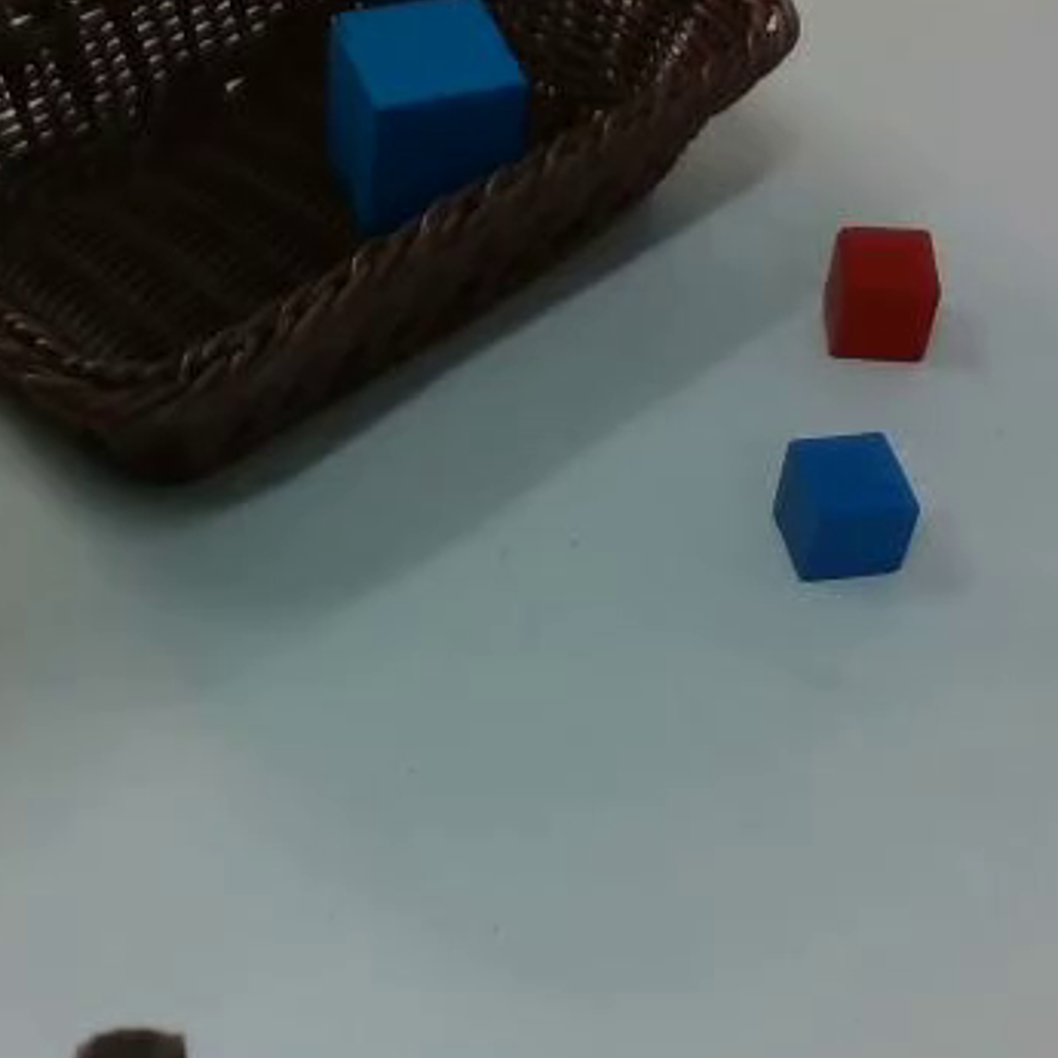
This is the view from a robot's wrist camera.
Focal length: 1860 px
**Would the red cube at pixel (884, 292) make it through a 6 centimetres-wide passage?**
yes

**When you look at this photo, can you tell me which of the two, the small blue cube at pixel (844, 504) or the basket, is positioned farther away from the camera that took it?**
the basket

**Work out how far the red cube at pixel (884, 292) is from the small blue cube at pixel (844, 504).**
9.7 centimetres

